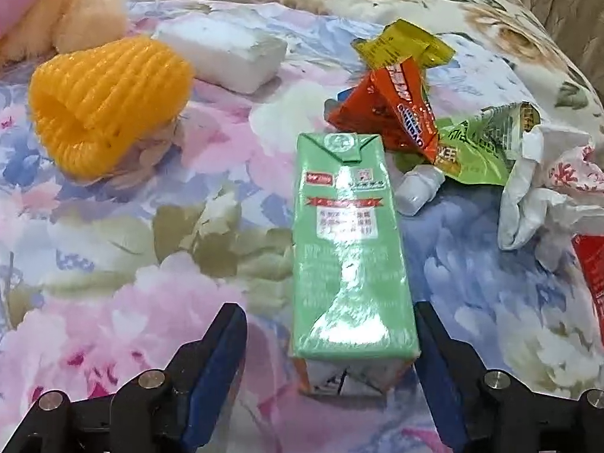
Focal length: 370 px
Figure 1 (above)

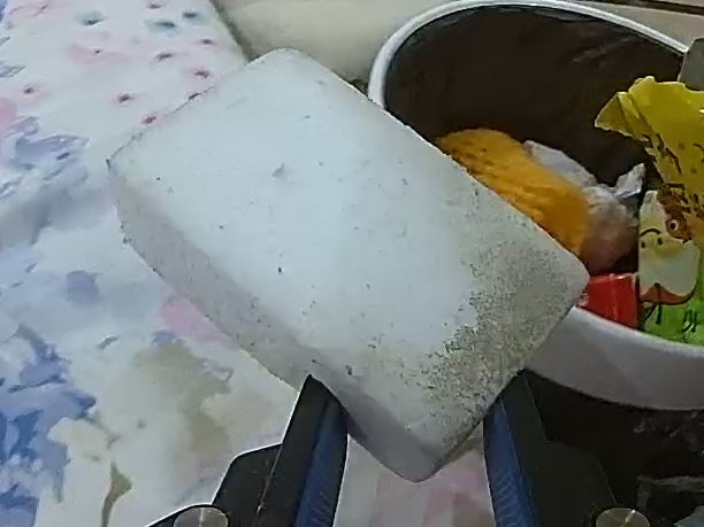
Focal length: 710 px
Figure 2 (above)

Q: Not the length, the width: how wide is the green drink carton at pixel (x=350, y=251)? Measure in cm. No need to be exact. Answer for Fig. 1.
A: The green drink carton at pixel (x=350, y=251) measures 3 centimeters across.
